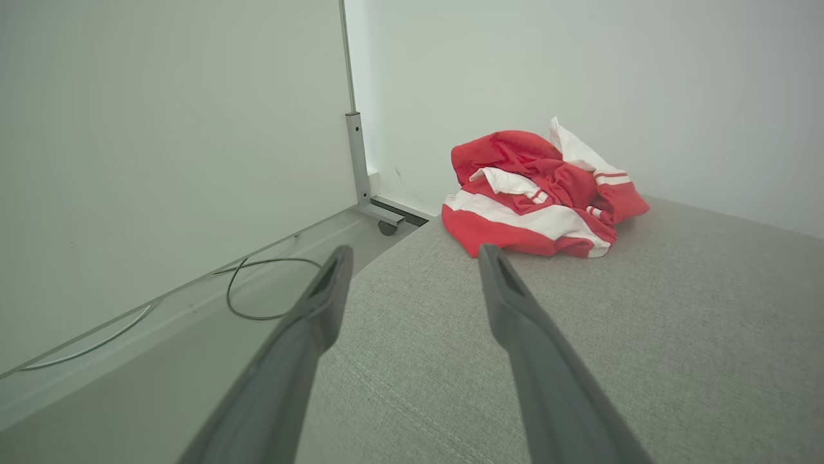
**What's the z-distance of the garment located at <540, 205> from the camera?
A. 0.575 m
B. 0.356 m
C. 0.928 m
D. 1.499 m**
B. 0.356 m

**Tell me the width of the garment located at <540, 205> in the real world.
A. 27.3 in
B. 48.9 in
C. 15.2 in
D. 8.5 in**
D. 8.5 in

